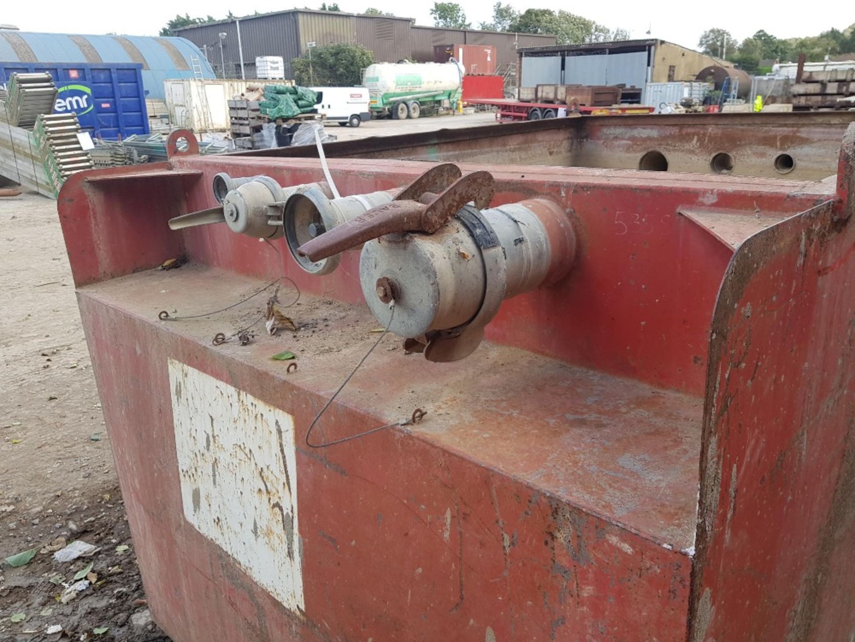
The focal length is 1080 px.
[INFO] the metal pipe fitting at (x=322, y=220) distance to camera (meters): 1.87
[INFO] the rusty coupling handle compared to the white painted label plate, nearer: rusty coupling handle
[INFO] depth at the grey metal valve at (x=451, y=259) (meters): 1.64
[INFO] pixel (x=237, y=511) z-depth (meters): 2.24
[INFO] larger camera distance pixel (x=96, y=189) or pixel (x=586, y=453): pixel (x=96, y=189)
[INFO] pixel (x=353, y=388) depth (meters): 1.93
